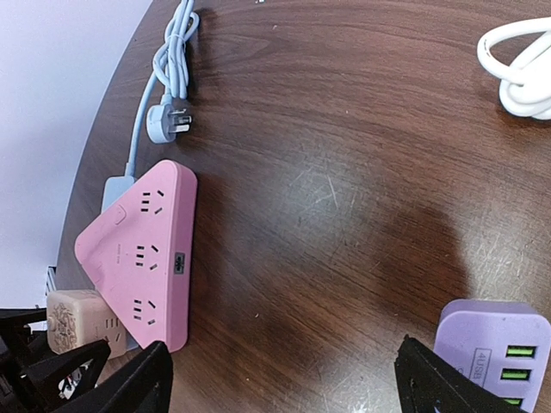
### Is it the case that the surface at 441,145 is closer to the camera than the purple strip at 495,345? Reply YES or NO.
NO.

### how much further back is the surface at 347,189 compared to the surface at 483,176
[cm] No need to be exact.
Around 4 cm.

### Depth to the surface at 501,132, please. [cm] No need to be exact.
Around 11 cm.

